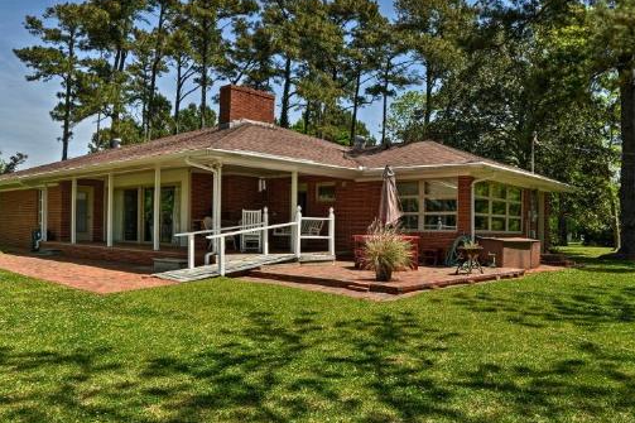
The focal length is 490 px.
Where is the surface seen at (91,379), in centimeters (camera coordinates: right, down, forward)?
(-201, 156, 474)

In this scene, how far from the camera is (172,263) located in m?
12.7

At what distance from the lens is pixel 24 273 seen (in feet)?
40.2

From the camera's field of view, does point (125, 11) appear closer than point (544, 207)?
No

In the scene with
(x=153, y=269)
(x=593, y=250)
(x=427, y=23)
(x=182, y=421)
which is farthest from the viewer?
(x=427, y=23)

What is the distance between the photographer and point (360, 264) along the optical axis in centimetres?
1172

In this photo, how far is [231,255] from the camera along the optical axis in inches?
511

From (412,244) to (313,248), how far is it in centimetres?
402

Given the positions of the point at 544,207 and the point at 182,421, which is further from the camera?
the point at 544,207

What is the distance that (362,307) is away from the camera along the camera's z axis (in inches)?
302

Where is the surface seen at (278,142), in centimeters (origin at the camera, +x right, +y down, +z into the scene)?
(-101, -206, 1545)

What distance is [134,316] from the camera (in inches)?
295

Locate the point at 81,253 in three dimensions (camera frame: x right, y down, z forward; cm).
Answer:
(-729, 142, 1678)

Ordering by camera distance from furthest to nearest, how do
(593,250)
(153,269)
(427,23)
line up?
(427,23) > (593,250) > (153,269)

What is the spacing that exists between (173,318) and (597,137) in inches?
1020

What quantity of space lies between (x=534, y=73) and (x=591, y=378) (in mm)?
14224

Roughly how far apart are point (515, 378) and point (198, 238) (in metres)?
11.7

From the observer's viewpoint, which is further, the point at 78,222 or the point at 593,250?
the point at 593,250

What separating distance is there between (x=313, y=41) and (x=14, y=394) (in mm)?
30303

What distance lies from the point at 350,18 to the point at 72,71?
17.9m

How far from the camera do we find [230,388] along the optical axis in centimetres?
435

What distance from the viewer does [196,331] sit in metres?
6.48

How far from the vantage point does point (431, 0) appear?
29398mm
